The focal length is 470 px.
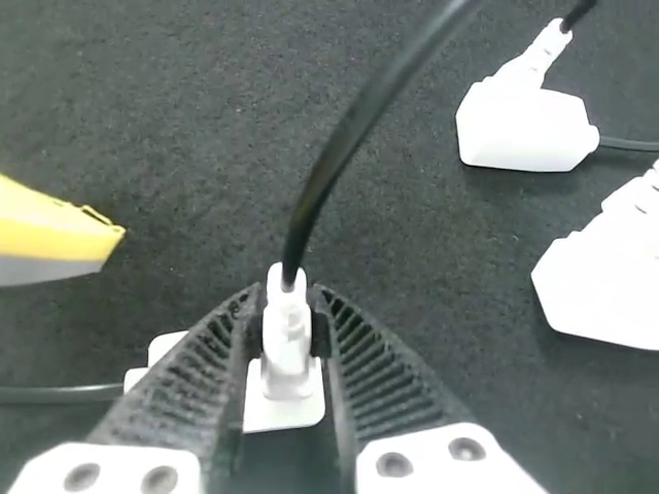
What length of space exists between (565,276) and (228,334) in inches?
4.44

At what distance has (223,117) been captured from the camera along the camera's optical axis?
0.190m

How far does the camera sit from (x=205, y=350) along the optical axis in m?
0.100

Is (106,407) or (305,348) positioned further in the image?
(106,407)

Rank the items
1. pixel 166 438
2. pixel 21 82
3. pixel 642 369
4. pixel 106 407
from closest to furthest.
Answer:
1. pixel 166 438
2. pixel 106 407
3. pixel 642 369
4. pixel 21 82

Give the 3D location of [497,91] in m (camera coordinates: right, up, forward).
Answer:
(0.066, 0.056, 0.177)

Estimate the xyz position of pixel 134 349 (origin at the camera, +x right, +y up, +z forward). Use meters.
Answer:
(-0.060, -0.035, 0.149)

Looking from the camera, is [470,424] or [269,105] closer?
[470,424]

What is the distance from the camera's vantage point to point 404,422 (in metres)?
0.084

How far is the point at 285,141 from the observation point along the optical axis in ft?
0.616

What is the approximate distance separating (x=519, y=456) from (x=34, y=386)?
0.493 feet

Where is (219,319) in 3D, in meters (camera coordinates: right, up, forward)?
(-0.025, -0.019, 0.111)

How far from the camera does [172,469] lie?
0.236ft

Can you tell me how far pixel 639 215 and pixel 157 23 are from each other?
20.1 cm

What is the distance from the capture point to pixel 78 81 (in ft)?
0.623

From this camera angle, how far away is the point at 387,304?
0.535 feet

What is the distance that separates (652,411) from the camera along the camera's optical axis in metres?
0.157

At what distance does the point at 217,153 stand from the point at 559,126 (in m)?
0.132

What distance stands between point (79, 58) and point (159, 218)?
84 mm

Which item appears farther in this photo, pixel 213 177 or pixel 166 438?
pixel 213 177

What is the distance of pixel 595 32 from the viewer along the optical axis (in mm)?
235

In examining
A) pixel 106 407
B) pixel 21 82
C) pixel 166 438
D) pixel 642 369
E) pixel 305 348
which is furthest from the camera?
pixel 21 82

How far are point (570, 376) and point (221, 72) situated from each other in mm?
177
